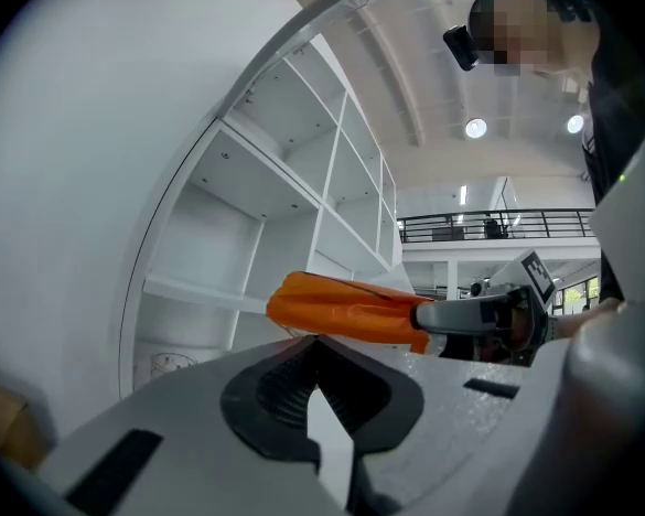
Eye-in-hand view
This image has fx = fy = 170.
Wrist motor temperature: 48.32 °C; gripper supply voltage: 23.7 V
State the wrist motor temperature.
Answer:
The wrist motor temperature is 48.32 °C.
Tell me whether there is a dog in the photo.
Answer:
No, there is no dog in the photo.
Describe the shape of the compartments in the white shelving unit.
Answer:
Rectangular, box-like
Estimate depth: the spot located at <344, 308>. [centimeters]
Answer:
approx. 15.3 cm
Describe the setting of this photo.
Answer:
It is a bright indoor space with white walls, a high ceiling and a railed upper level.
